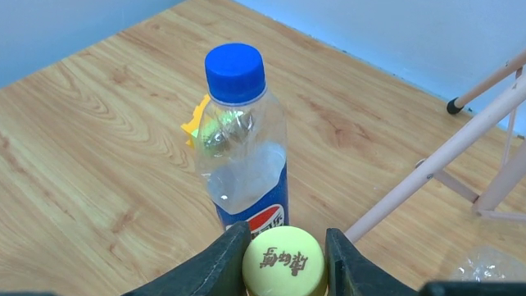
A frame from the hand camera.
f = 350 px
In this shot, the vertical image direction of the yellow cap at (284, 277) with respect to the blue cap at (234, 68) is down.
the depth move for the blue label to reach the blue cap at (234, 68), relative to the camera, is closer
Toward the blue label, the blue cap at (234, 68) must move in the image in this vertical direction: down.
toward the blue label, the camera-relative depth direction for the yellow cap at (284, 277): farther
